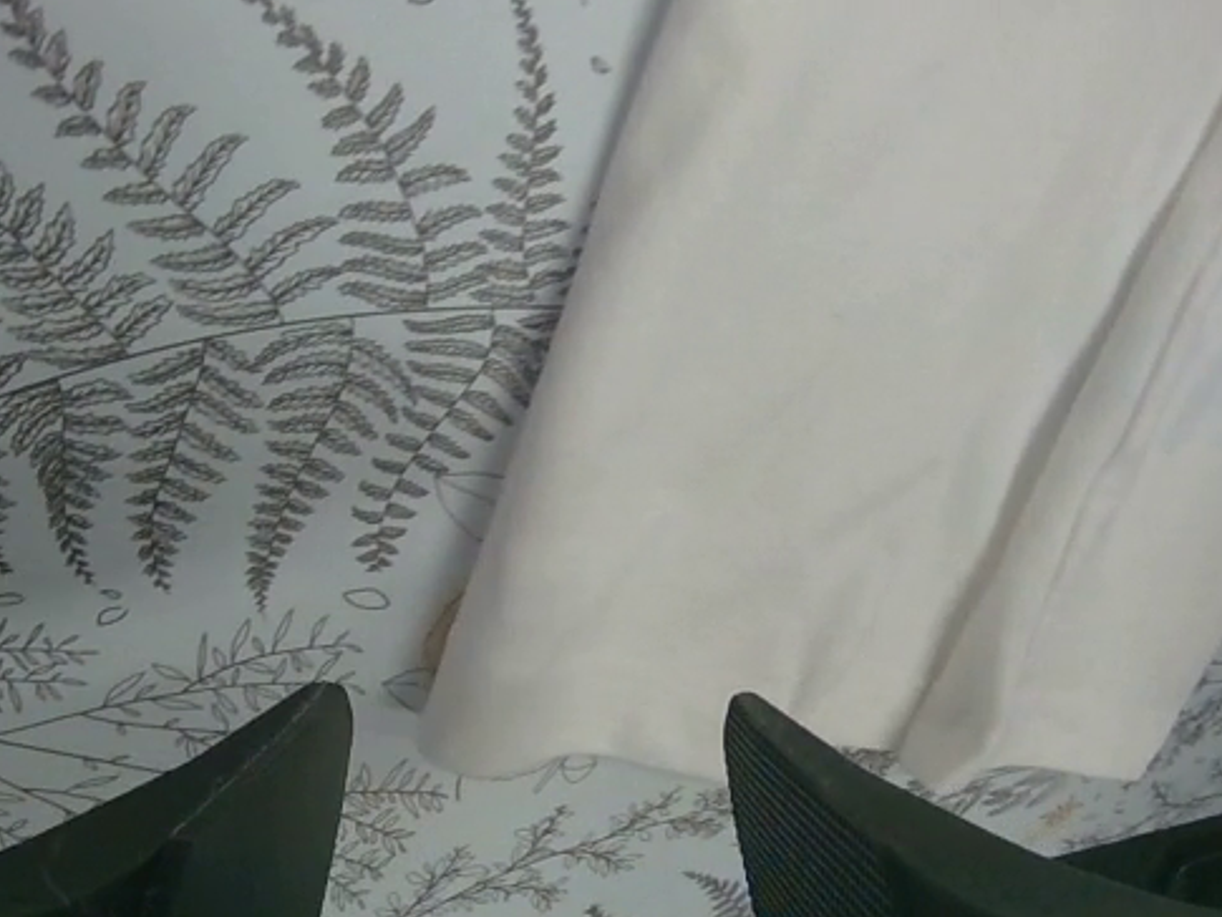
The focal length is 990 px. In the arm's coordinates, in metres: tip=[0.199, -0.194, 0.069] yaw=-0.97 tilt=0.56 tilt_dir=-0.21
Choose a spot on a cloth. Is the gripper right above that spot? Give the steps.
Cloth: pixel (978, 268)
Going straight down, the gripper lands at: (415, 562)
Error right in the picture ≈ 0.125 m
Error up in the picture ≈ 0.048 m
Picture right, in the arm's axes = (cos(yaw), sin(yaw)) = (cos(-0.97), sin(-0.97)) = (0.565, -0.825)
Picture up, in the arm's axes = (-sin(yaw), cos(yaw)) = (0.825, 0.565)
Move = error right · picture right + error up · picture up = 0.125 · (0.565, -0.825) + 0.048 · (0.825, 0.565) = (0.110, -0.076) m
New position = tip + move = (0.199, -0.194) + (0.110, -0.076) = (0.309, -0.270) m
Length of the move = √(0.110² + (-0.076)²) = 0.134 m
Lined up (within 0.02 m)? 0.134 ≥ 0.02, so no
